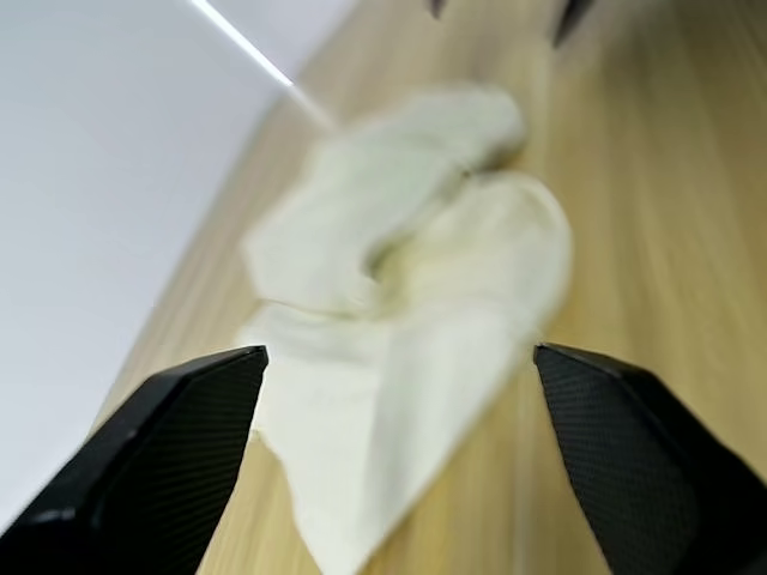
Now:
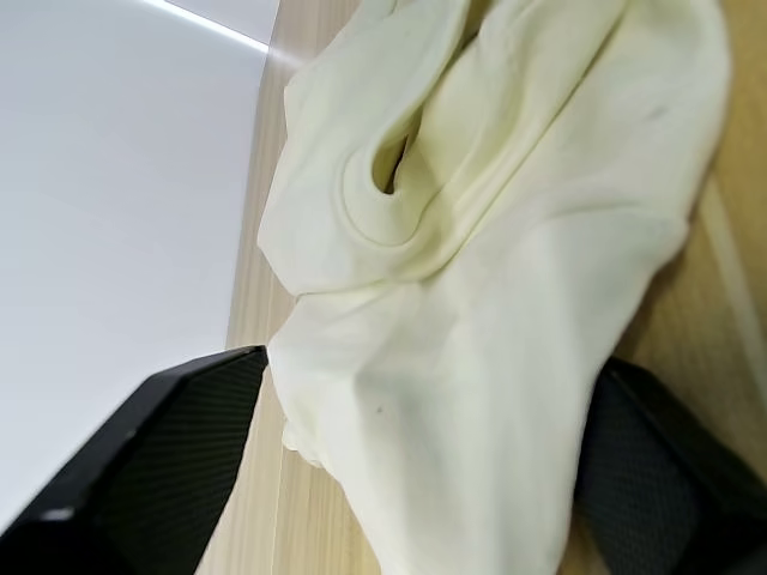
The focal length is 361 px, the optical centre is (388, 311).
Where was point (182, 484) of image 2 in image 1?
on the gripper
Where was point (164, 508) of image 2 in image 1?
on the gripper
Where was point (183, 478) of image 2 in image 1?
on the gripper
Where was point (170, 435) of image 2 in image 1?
on the gripper
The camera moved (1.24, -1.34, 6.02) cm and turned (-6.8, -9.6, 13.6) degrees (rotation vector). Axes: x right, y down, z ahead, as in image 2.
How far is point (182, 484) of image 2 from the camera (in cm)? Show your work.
Match in image 1: it moves with the camera, so can't triangulate
Depth ≈ 6.4 cm
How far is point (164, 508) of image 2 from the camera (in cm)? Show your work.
Match in image 1: it moves with the camera, so can't triangulate
Depth ≈ 5.9 cm
